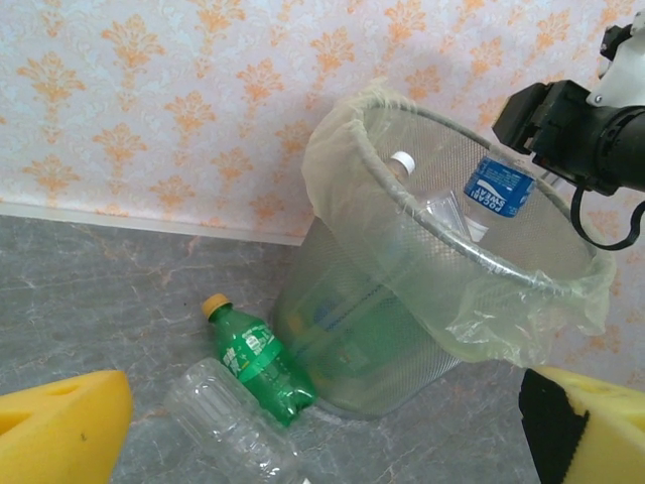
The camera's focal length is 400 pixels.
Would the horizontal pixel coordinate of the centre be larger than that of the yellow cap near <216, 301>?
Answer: Yes.
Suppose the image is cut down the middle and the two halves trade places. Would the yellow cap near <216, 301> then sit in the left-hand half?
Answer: No.
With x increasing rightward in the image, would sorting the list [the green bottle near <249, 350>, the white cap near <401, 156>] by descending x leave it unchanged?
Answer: No.
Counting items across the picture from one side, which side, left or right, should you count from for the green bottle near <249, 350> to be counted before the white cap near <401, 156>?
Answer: Left.
